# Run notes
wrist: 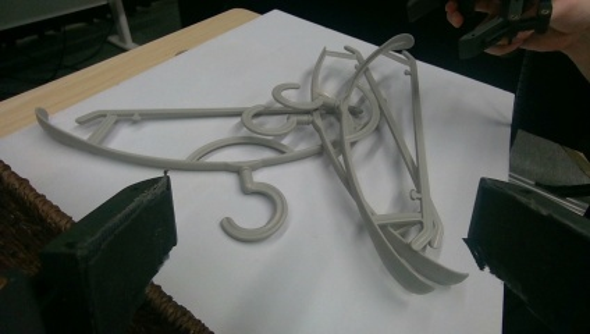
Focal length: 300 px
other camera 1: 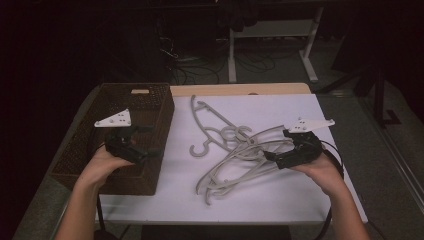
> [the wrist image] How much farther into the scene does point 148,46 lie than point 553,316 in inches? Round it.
18 inches.
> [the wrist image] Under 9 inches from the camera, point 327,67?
No.
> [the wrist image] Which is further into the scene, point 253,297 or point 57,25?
Point 57,25.
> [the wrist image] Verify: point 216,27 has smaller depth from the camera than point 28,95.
No.
